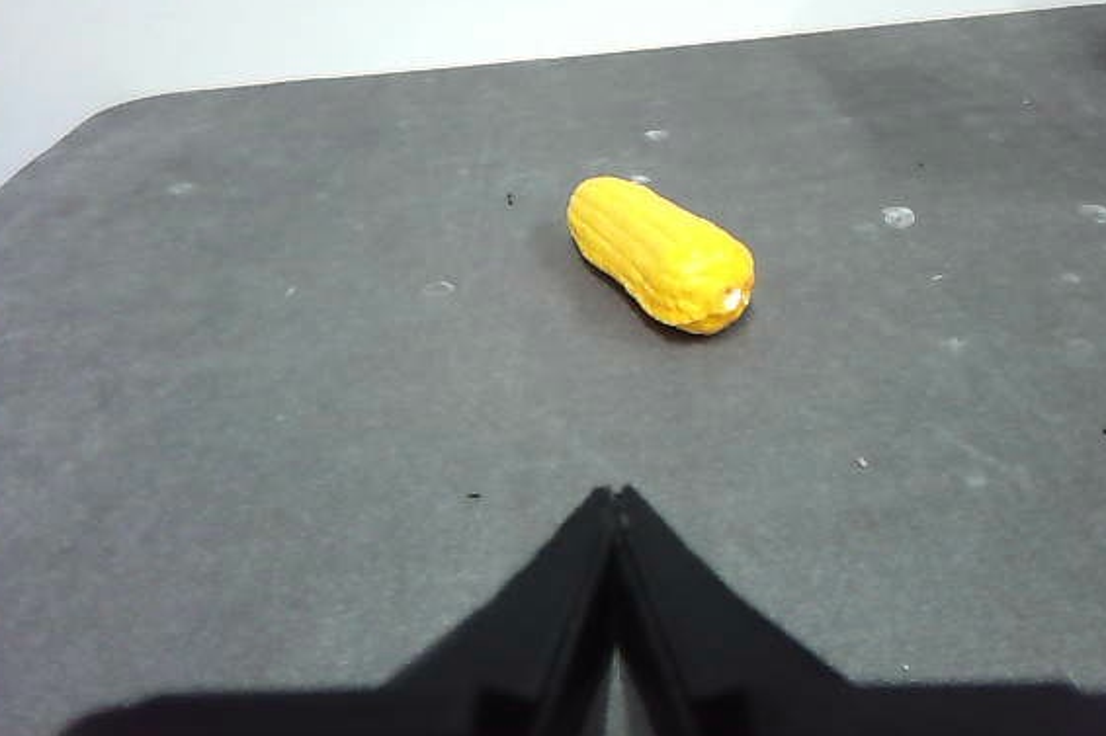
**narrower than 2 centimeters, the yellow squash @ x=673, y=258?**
no

